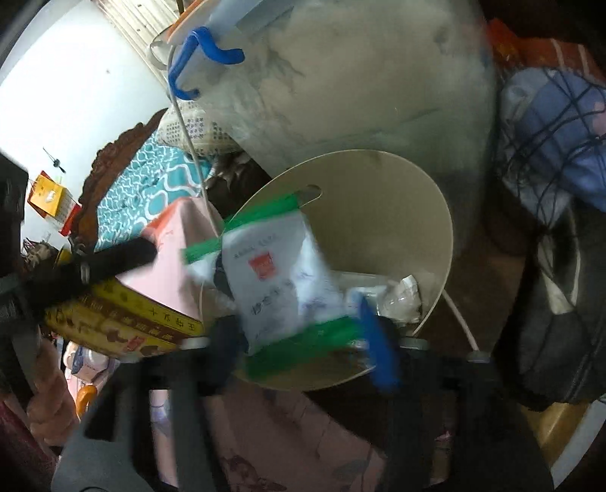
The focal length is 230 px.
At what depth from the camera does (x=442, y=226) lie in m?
0.14

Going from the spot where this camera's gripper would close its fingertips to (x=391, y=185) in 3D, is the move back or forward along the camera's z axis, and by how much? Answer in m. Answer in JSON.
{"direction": "forward", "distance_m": 0.064}

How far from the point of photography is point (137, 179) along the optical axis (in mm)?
1442

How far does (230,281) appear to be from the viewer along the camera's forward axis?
10.3 centimetres

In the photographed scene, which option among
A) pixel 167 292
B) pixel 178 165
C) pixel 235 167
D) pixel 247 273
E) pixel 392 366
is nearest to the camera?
pixel 392 366

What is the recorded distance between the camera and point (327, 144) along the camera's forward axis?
221mm

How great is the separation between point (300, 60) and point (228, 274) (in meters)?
0.16

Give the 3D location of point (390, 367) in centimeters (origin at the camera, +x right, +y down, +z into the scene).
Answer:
(2.8, 4.0, 6.4)

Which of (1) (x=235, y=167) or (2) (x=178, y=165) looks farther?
(2) (x=178, y=165)

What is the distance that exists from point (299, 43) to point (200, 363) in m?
0.19

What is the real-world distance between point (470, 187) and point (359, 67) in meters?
0.15

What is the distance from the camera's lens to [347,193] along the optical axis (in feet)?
0.79

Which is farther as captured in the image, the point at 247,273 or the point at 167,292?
the point at 167,292

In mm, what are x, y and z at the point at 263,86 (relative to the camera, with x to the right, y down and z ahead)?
(-38, -150, 185)

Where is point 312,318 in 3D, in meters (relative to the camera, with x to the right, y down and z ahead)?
(0.005, 0.038, 0.113)

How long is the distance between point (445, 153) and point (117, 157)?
7.997 ft

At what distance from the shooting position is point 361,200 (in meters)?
0.23

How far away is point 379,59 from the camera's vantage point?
0.10 m

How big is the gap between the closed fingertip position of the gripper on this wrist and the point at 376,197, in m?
0.14

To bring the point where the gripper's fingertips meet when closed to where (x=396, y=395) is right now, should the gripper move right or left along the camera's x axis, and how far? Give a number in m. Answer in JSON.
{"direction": "right", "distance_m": 0.025}

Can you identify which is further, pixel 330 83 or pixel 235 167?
pixel 235 167

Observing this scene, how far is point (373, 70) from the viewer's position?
0.380 ft

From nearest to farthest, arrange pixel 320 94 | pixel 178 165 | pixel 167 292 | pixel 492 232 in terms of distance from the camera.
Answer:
1. pixel 320 94
2. pixel 167 292
3. pixel 492 232
4. pixel 178 165

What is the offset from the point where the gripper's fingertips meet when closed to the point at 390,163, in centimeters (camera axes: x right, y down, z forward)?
(7.2, -10.4, 4.9)

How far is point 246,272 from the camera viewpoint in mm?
107

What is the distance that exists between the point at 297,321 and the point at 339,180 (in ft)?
0.54

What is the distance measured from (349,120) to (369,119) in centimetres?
2.0
